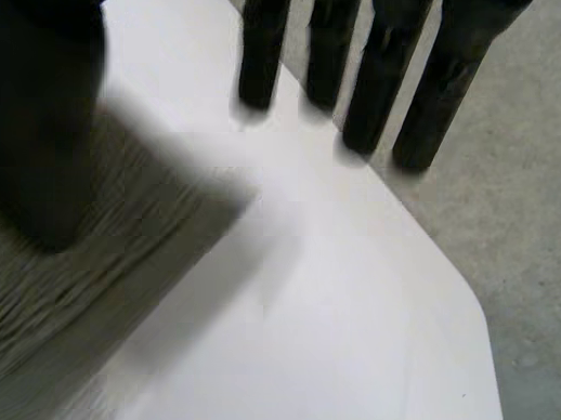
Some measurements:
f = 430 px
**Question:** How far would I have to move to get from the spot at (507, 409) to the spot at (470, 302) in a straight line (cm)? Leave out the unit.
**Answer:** 21.0

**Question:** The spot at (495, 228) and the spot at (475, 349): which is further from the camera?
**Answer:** spot at (495, 228)

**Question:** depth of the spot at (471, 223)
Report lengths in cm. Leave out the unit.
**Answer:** 52.1

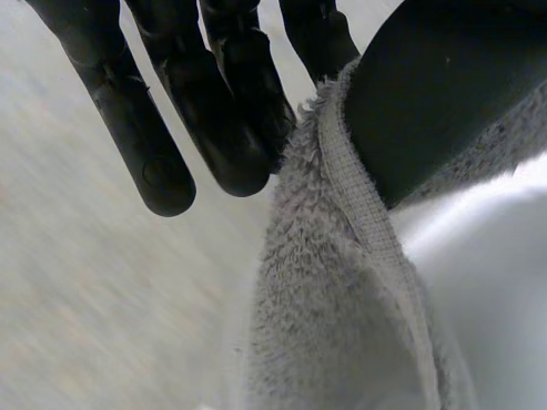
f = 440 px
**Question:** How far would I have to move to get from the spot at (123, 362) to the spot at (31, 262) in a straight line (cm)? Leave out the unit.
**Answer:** 17.6

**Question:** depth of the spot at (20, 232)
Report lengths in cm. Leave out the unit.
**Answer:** 55.5

